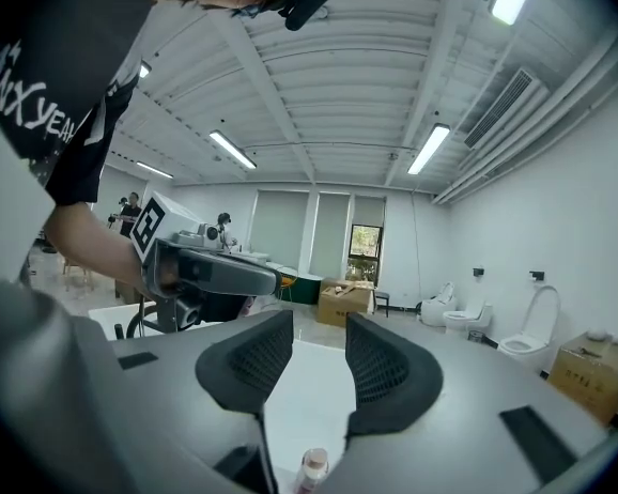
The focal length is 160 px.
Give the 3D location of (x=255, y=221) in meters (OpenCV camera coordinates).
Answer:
(-1.586, -0.726, 4.586)

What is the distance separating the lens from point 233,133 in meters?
2.576

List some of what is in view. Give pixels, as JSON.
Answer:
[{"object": "bottle", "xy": [312, 471]}]

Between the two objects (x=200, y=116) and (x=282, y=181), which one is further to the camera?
(x=282, y=181)

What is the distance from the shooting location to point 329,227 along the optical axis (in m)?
4.086

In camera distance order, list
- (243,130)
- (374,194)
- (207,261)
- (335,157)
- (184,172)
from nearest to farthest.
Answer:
(207,261) < (243,130) < (335,157) < (374,194) < (184,172)

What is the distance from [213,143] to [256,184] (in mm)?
1767

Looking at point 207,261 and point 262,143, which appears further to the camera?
point 262,143

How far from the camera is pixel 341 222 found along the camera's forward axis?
4.016m

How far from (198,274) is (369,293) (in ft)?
8.077

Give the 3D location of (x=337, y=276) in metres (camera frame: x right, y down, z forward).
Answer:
(0.705, 0.742, 3.973)

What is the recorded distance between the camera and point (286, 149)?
2.987 meters

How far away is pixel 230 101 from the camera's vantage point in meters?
1.763

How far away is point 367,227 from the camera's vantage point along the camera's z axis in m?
3.855

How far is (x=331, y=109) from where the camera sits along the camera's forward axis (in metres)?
1.789

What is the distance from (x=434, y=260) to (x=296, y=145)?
3.900 metres

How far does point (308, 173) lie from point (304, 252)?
1.960 meters

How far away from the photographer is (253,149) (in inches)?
121.62
